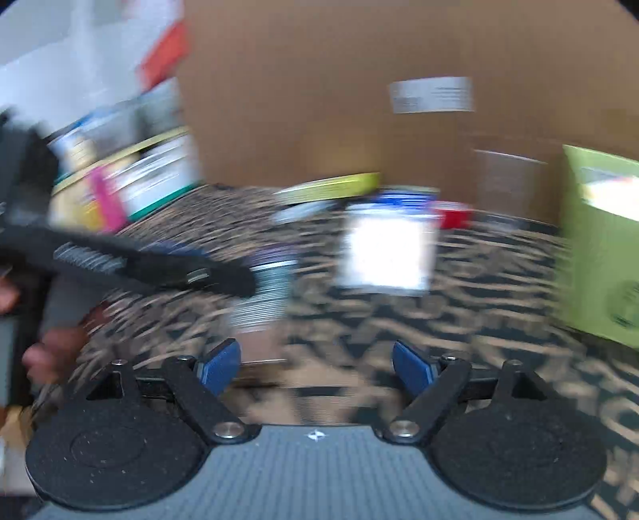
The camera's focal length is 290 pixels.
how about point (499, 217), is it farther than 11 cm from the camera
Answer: yes
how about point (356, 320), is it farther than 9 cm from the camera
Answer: yes
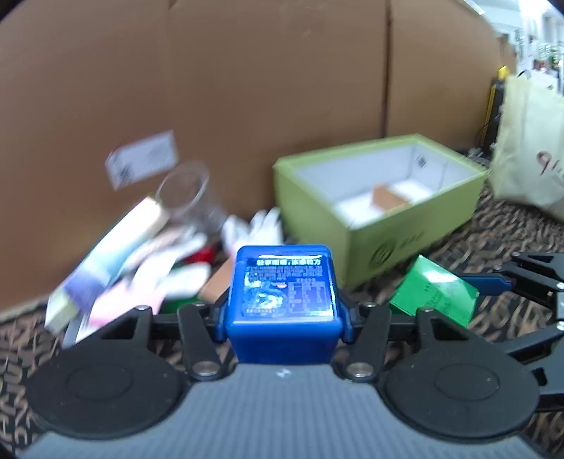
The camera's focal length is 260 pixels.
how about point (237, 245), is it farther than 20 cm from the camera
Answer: yes
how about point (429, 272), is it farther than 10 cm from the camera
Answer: yes
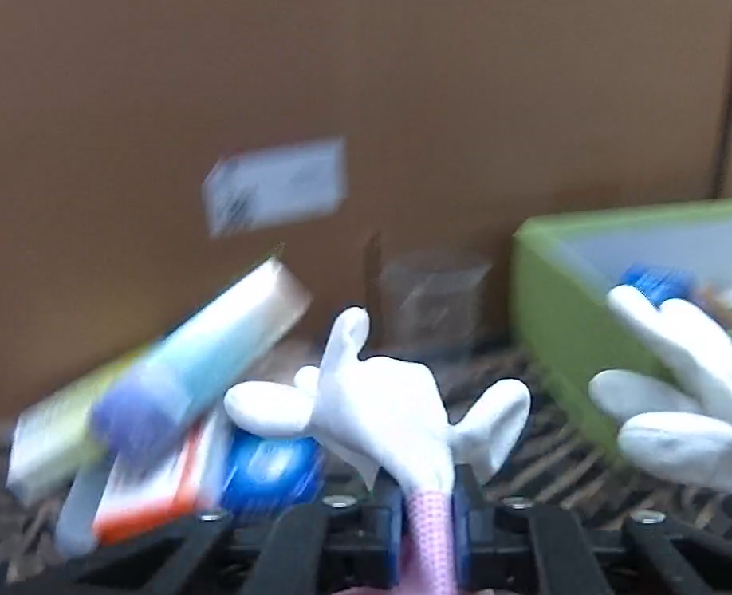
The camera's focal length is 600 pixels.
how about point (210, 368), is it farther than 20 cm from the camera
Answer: yes
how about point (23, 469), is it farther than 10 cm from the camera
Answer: yes
